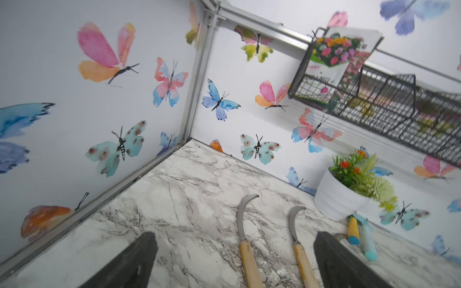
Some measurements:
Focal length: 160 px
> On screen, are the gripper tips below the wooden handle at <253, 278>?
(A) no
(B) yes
A
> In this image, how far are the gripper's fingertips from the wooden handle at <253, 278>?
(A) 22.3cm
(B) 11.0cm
A
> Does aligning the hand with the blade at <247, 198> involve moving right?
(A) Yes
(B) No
A
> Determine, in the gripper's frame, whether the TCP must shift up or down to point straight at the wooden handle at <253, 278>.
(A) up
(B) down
B
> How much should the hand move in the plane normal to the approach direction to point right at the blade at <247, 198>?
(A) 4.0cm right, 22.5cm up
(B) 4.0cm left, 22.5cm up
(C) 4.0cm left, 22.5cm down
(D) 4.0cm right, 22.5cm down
D
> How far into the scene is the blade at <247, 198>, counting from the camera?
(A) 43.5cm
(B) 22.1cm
A
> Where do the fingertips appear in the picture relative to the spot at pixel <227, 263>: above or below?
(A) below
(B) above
B
